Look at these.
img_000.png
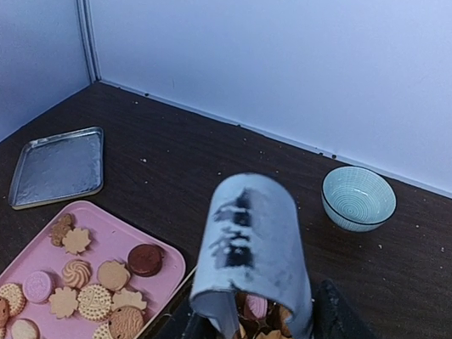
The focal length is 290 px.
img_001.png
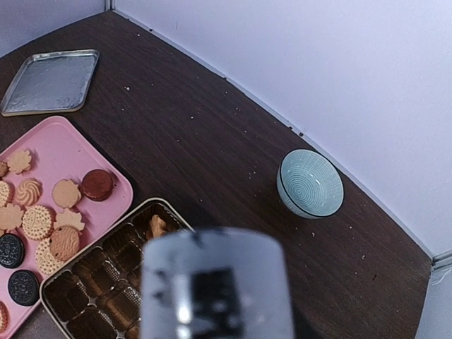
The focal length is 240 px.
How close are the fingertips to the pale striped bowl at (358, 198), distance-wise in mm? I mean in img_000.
I estimate 359 millimetres.
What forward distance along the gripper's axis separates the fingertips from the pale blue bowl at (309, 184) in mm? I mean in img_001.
265 millimetres in the pointing direction.
